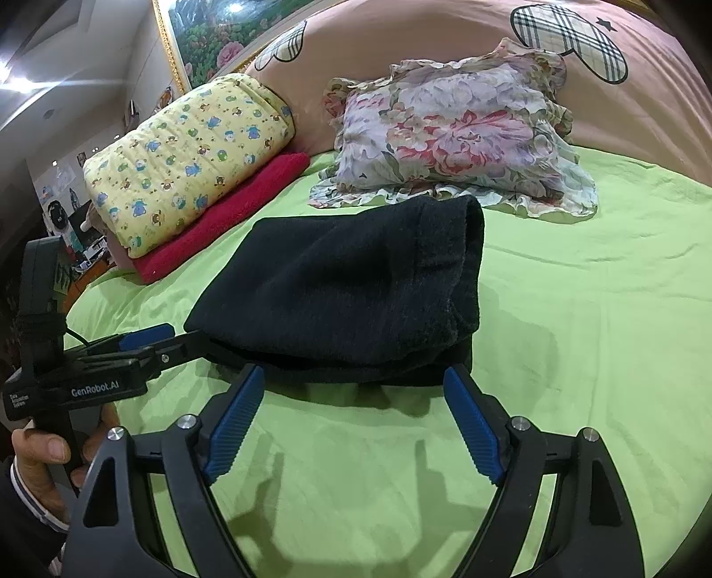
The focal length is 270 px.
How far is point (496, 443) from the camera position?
0.067 meters

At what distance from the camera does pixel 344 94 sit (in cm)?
45.9

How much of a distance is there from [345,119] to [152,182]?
1.343ft

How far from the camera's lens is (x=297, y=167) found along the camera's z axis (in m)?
0.573

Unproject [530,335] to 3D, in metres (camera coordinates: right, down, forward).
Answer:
(0.134, 0.032, 0.174)

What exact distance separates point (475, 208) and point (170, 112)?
71.3 centimetres

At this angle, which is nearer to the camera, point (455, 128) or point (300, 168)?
point (455, 128)

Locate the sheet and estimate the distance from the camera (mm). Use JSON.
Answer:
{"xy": [578, 355], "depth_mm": 143}

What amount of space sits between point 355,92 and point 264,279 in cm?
43.8

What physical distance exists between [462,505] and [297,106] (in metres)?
0.739

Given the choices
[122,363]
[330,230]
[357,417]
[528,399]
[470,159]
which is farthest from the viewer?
[470,159]

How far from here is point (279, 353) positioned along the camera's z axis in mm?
188

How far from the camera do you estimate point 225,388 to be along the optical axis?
0.727 ft

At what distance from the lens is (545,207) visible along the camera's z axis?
0.266 m

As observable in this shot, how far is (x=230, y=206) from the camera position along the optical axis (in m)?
0.514

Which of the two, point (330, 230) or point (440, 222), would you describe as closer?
point (440, 222)

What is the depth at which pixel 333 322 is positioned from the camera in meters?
0.177

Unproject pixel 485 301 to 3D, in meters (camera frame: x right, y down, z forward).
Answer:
(0.112, 0.007, 0.213)
